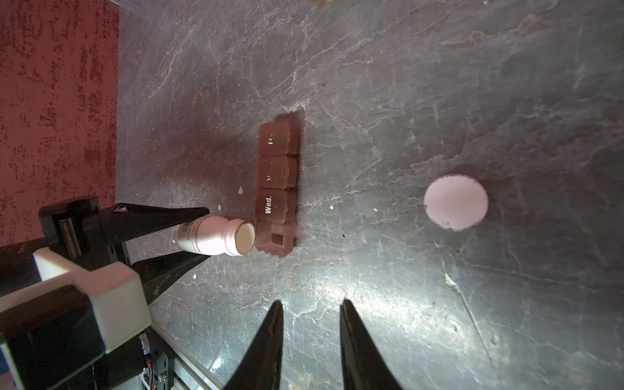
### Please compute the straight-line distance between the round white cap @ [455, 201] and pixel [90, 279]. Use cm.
Estimated: 20.2 centimeters.

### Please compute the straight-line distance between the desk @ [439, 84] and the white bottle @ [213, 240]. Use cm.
Estimated: 20.3 centimeters.

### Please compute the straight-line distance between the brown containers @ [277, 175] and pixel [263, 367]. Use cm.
Estimated: 14.9 centimeters.

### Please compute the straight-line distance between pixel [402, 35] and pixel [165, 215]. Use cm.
Estimated: 23.1 centimeters.

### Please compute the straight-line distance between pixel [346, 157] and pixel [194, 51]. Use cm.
Estimated: 30.5 centimeters.

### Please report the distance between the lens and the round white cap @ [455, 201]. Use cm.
Roughly 13.0 centimeters from the viewpoint.

